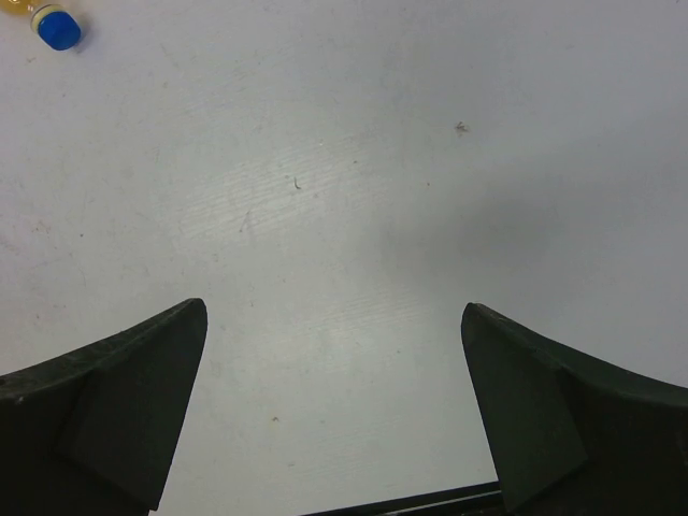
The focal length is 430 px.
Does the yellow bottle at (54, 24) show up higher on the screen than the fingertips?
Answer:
Yes
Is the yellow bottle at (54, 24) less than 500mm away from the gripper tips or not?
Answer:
Yes
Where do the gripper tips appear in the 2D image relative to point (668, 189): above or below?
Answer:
Below
